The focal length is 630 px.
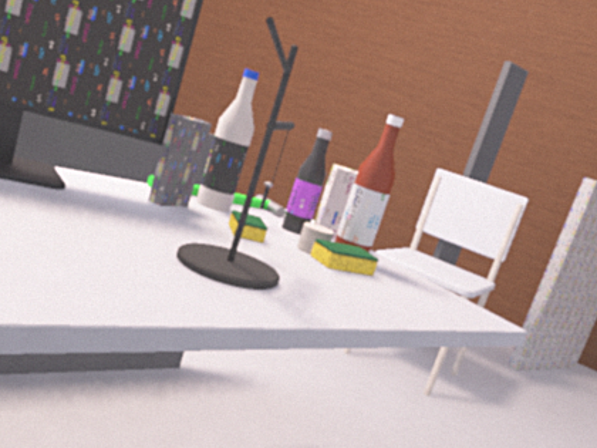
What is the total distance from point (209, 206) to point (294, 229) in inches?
7.48

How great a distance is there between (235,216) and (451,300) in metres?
0.448

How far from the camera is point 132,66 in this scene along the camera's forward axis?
1.173 metres

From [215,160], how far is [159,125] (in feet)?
0.511

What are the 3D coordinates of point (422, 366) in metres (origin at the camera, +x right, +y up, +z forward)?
(0.561, -0.641, 2.816)

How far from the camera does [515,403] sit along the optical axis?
2.717 m

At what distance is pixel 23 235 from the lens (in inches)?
31.84

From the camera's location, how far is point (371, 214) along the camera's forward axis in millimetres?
1264

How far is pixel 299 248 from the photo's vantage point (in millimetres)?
1239

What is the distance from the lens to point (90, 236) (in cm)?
89.2

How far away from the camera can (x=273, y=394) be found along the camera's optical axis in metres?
2.077

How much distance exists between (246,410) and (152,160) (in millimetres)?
800

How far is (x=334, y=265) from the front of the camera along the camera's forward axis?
3.799ft

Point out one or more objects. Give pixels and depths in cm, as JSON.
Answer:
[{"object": "box", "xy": [179, 161], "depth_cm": 123.2}, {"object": "sponge", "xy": [344, 258], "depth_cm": 116.4}, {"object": "monitor", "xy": [27, 22], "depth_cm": 107.3}]

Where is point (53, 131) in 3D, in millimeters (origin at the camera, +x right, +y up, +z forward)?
(-602, 226, 1575)
